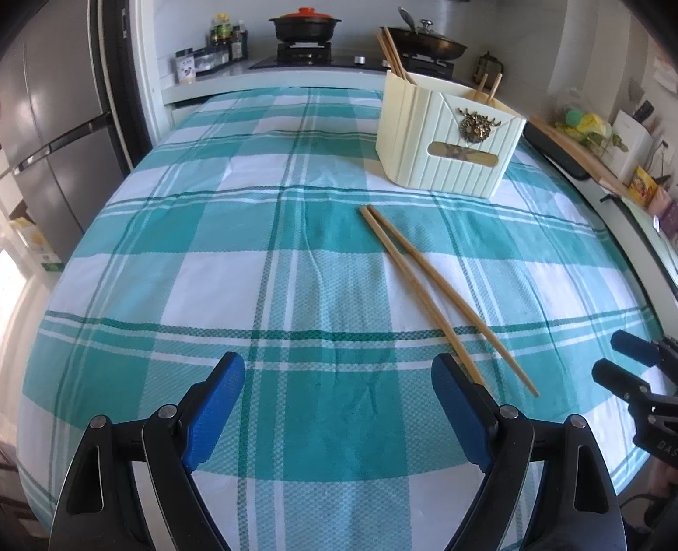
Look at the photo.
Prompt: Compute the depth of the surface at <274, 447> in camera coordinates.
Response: 13.0 centimetres

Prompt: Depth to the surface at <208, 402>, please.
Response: 7.6 centimetres

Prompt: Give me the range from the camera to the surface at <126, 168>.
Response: 62.3 centimetres

